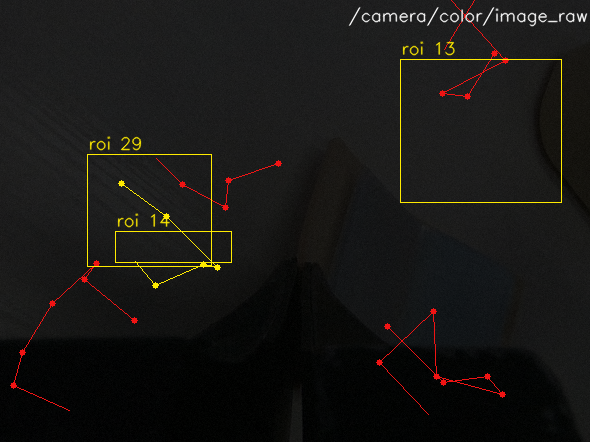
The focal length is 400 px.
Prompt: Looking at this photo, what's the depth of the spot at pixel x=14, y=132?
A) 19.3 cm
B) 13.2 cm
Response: B)

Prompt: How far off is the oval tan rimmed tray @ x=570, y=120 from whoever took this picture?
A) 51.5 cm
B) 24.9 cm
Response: B)

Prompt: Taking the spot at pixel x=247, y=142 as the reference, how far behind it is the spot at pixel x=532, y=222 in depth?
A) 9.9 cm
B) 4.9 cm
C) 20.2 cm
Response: A)

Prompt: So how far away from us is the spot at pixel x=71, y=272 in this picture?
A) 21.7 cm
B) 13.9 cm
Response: B)

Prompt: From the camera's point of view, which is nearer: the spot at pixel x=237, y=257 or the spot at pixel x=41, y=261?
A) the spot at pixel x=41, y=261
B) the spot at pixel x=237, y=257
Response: A)

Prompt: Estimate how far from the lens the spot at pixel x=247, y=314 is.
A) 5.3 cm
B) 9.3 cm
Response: B)

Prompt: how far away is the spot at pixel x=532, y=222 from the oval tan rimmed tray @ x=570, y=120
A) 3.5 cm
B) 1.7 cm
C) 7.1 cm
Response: C)

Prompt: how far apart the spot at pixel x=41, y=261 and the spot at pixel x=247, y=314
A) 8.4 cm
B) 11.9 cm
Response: A)

